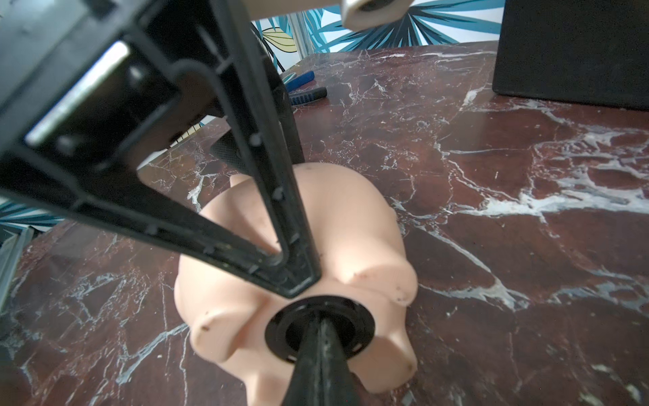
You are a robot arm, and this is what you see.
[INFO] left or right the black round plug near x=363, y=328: right
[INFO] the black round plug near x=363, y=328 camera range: 92 millimetres
